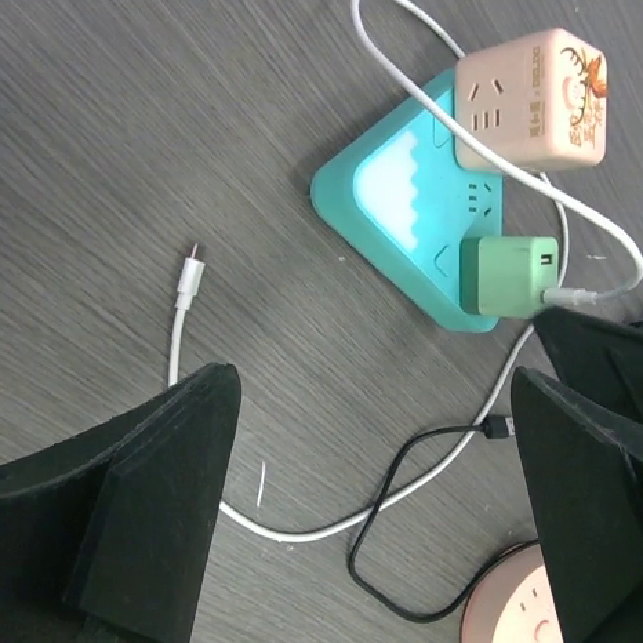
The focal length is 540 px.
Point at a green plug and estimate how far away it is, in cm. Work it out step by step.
Position in the image: (509, 271)
Edge pixels: (461, 277), (558, 277)
Size in pixels = 558 - 461 = 97 px
True size ~ 4.8 cm
Depth = focal length * true size / size in pixels = 540 * 4.8 / 97 = 26.7 cm
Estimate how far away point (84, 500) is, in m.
0.072
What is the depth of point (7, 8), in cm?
20.3
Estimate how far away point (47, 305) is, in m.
0.219
